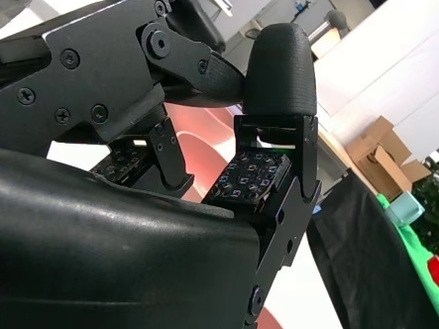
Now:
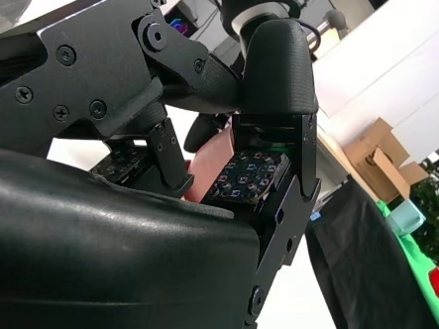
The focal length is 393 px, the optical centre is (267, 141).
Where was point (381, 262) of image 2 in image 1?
[380, 252]
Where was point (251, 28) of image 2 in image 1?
moved
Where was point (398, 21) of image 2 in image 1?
[398, 19]
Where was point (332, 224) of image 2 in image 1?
[332, 216]
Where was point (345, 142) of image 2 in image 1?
[346, 140]
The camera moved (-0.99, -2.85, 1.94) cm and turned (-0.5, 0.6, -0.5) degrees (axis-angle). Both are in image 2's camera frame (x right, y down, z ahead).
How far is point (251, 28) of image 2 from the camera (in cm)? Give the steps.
In image 1: it moved, so can't triangulate
Depth by eye ≈ 34.3 cm
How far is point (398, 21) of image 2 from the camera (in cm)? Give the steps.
In image 1: (398, 19)
Lens distortion: small
Without the rotation = (398, 19) rotated by (0.5, -0.6, 0.5) degrees = (395, 17)
Shift in y = 17 - 21 = -4 px, too small to triangulate
Depth by eye ≈ 223.7 cm
